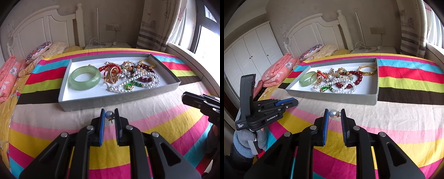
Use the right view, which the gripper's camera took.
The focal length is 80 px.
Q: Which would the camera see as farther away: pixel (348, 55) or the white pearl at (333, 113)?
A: Pixel (348, 55)
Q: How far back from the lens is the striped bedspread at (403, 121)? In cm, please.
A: Approx. 10.8 cm
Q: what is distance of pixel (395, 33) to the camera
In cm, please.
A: Approx. 59.0 cm
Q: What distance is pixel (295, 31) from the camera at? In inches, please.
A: Approx. 45.3 in
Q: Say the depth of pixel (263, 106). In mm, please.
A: Approx. 164 mm
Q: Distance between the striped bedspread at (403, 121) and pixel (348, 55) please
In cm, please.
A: Approx. 38.5 cm
